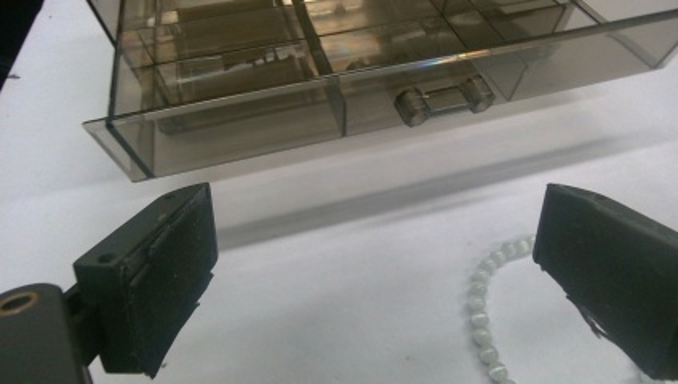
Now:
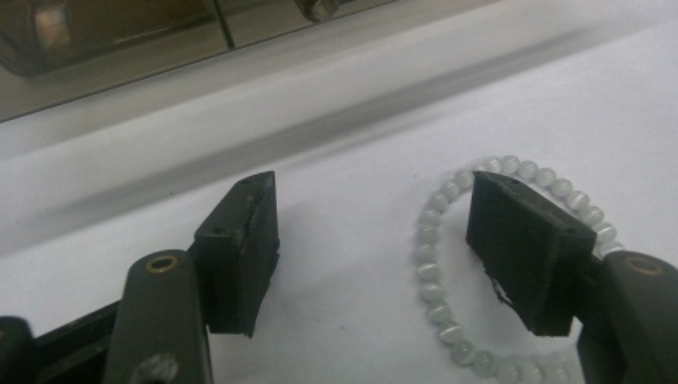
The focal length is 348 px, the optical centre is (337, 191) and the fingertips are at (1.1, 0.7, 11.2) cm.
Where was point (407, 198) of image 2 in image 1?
[462, 260]
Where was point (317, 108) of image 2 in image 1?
[391, 181]
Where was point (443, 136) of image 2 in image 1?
[492, 214]
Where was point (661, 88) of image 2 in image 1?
[677, 193]
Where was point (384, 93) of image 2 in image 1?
[445, 174]
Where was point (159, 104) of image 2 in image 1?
[267, 166]
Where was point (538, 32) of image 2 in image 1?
[571, 137]
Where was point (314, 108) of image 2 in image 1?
[388, 180]
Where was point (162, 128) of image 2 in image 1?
[268, 185]
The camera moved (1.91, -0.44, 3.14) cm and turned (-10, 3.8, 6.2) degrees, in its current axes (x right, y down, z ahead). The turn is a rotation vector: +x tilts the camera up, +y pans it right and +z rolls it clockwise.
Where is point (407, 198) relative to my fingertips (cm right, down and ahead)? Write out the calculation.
Match in image 1: (462, 260)
Lens distortion: small
With the camera's turn undone = (462, 260) rotated by (10, -3.8, -6.2) degrees = (438, 186)
Shift in x = 438 - 407 = 31 px
Pixels from centre = 438 - 337 = 101 px
Depth = (focal length * move right - pixels from centre * move ahead) / shift = (348 * 1.91 - 101 * 3.14) / 31 = (664.68 - 317.14) / 31 = 347.54 / 31 = 11.2 cm
Right of the camera = (x - centre x) * depth / focal length = (407 - 337) * 11.2 / 348 = 2.3 cm
Down from the camera = (y - centre y) * depth / focal length = (198 - 191) * 11.2 / 348 = 0.2 cm
From the fingertips = (right, down, depth) - fingertips = (2.3, 0.2, 11.2) - (1.1, 0.7, 11.2) = (1.2, -0.5, 0.0) cm
Would closing now pinch that exact spot? yes
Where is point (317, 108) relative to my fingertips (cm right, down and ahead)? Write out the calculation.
Match in image 1: (391, 181)
Lens distortion: small
With the camera's turn undone = (391, 181) rotated by (10, -3.8, -6.2) degrees = (364, 115)
Shift in x = 364 - 317 = 47 px
Pixels from centre = 364 - 337 = 27 px
Depth = (focal length * move right - pixels from centre * move ahead) / shift = (348 * 1.91 - 27 * 3.14) / 47 = (664.68 - 84.78) / 47 = 579.9 / 47 = 12.3 cm
Right of the camera = (x - centre x) * depth / focal length = (317 - 337) * 12.3 / 348 = -0.7 cm
Down from the camera = (y - centre y) * depth / focal length = (108 - 191) * 12.3 / 348 = -2.9 cm
From the fingertips = (right, down, depth) - fingertips = (-0.7, -2.9, 12.3) - (1.1, 0.7, 11.2) = (-1.8, -3.6, 1.1) cm
Would closing now pinch that exact spot? no
